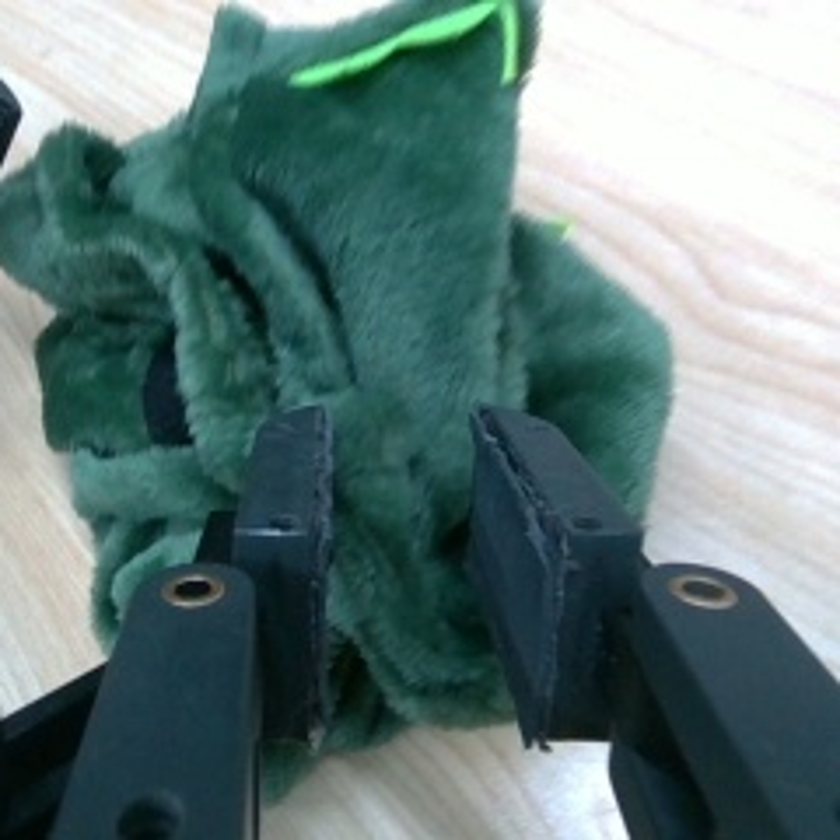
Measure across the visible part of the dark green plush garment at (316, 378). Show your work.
Physical span ≈ 11.5 cm
Endpoints: (72, 451), (619, 288)
Span in pixels = √((619 - 72)² + (451 - 288)²) = 571 px
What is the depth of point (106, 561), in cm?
15.6
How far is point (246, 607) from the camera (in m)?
0.067
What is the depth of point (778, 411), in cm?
17.4
